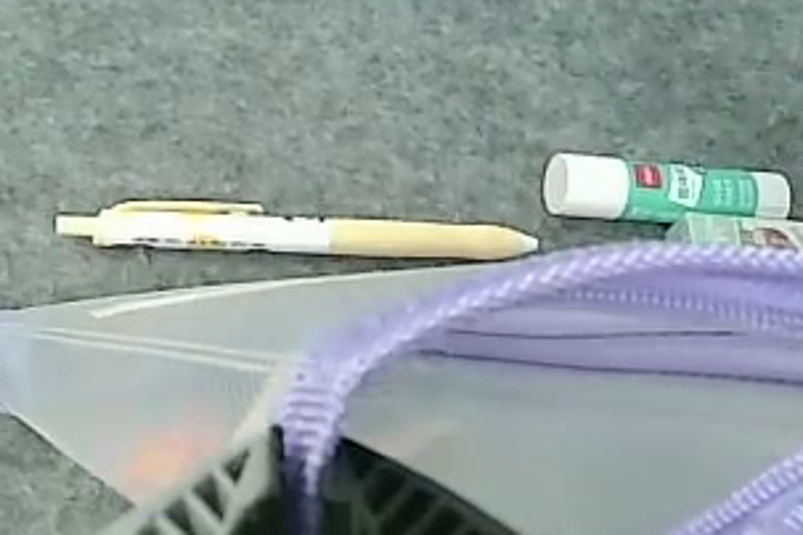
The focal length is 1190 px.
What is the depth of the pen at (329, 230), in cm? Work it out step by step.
Physical span ≈ 14.5 cm
Edge pixels: (56, 219), (536, 240)
Span in the image = √((536 - 56)² + (240 - 219)²) = 480 px
Distance from the camera = focal length · physical span / span in the image = 1190 · 14.5 / 480 = 35.9 cm
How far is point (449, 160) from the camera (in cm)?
38.6
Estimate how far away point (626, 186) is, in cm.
38.1
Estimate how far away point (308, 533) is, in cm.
12.8
